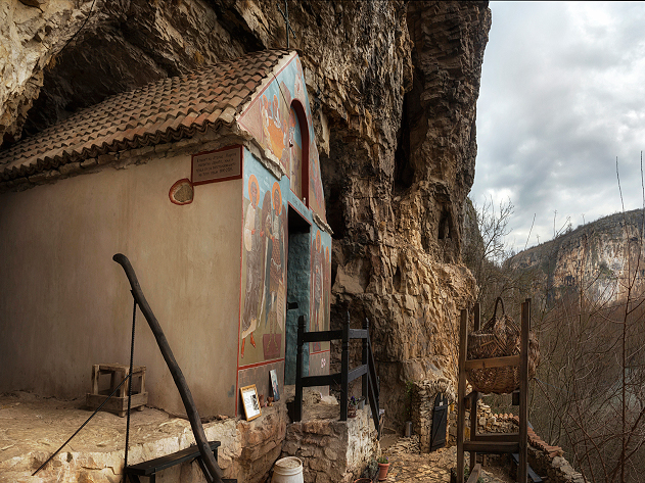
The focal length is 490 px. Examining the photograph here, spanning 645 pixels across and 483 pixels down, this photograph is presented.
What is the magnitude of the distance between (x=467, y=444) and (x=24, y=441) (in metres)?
4.40

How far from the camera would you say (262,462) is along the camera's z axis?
5.44 m

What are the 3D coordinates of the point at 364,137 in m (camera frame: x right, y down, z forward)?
(1.16, -2.86, 13.37)

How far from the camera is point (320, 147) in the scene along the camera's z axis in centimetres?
1191

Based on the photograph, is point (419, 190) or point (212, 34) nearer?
point (212, 34)

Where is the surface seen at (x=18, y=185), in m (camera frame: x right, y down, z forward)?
(-4.30, -0.80, 6.86)

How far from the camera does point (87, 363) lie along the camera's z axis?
18.9 feet

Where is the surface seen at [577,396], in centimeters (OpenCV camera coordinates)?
(404, 246, 777)

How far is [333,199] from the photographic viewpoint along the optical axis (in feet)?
46.8

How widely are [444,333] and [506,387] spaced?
9724 millimetres

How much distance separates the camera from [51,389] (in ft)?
19.7

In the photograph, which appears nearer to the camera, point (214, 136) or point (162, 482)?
point (162, 482)

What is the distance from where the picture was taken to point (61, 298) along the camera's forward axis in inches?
241

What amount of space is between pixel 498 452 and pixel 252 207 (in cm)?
390

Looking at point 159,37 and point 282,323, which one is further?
point 159,37

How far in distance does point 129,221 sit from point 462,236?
14.5 m

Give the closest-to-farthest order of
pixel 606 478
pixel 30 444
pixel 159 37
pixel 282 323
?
pixel 30 444 < pixel 606 478 < pixel 282 323 < pixel 159 37

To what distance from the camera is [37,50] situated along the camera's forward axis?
5.98 m

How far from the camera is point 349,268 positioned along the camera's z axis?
13.8 metres

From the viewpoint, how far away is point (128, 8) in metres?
7.65

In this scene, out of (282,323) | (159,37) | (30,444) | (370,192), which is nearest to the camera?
(30,444)

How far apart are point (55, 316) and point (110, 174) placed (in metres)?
1.93

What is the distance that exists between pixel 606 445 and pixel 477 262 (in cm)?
914
